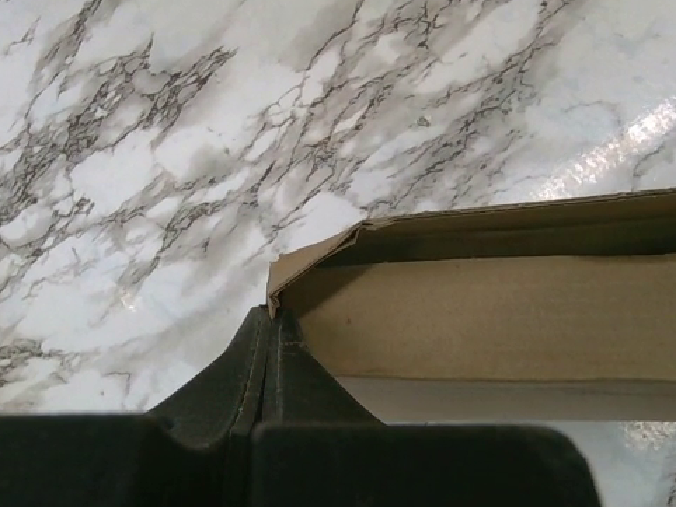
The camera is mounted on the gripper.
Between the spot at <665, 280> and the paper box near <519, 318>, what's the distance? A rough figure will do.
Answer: 4 cm.
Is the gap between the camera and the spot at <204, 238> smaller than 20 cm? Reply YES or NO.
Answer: NO.
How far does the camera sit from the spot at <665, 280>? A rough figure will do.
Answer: 14 cm.
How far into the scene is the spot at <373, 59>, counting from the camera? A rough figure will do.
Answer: 29 cm.
